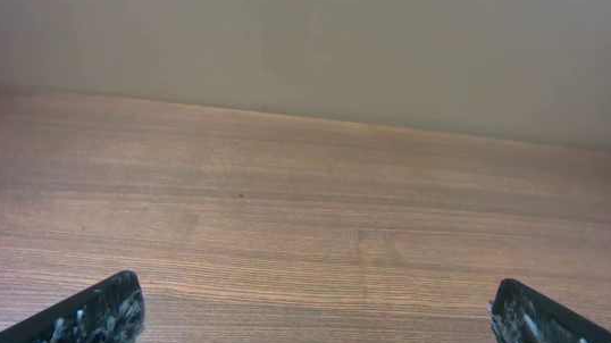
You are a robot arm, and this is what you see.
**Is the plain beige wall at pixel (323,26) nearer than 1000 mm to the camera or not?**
yep

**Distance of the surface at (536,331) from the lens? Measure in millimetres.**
around 76 mm

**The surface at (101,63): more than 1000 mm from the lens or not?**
nope

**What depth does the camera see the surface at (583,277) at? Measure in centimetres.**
around 35.9 cm

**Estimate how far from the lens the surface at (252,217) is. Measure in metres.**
around 0.388 m

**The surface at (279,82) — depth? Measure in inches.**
around 23.9 in

